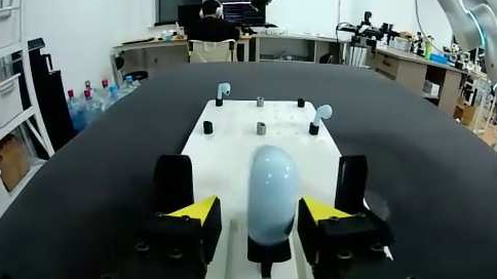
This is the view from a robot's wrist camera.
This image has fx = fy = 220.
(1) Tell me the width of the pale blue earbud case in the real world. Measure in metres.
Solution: about 0.023 metres
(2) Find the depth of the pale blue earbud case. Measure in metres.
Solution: about 0.090 metres
